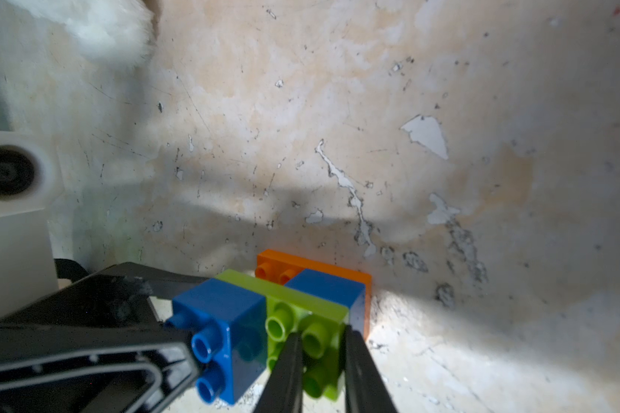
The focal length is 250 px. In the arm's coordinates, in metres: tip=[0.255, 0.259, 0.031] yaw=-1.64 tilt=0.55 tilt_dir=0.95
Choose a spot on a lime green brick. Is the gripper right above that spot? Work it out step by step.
Lime green brick: pixel (308, 314)
Spot straight below the gripper: (317, 345)
Error right in the picture ≈ 0.000 m
Error up in the picture ≈ 0.016 m
Picture right, in the arm's axes = (cos(yaw), sin(yaw)) = (cos(-1.64), sin(-1.64)) = (-0.069, -0.998)
Picture up, in the arm's axes = (-sin(yaw), cos(yaw)) = (0.998, -0.069)
Move = error right * picture right + error up * picture up = 0.000 * (-0.069, -0.998) + 0.016 * (0.998, -0.069) = (0.016, -0.001) m
Goal = tip + move = (0.255, 0.259) + (0.016, -0.001) = (0.271, 0.258) m
Length of the move = sqrt(0.016^2 + (-0.001)^2) = 0.016 m
Lined up (within 0.02 m)? 0.016 < 0.02, so yes
